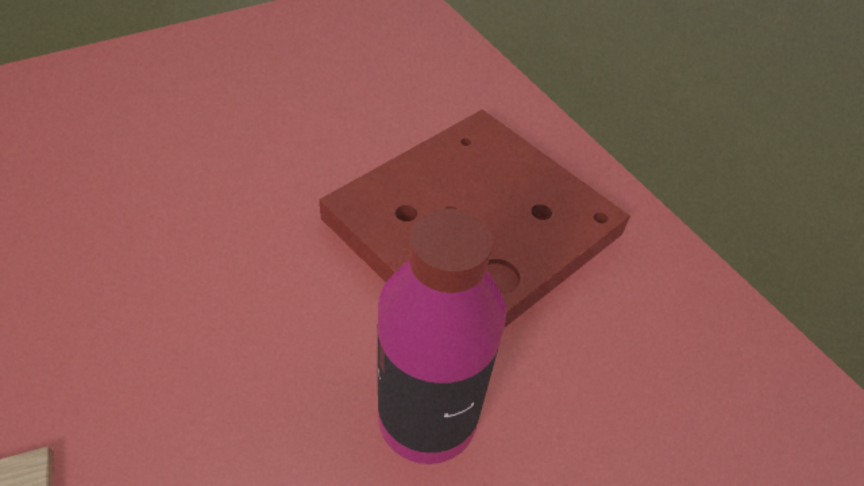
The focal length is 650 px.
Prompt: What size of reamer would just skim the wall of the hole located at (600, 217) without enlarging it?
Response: about 1.0 centimeters

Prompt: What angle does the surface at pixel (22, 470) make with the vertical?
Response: about 90°

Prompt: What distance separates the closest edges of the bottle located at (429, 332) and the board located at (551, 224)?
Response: about 1.3 centimeters

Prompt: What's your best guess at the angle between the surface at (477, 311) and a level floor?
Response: about 65°

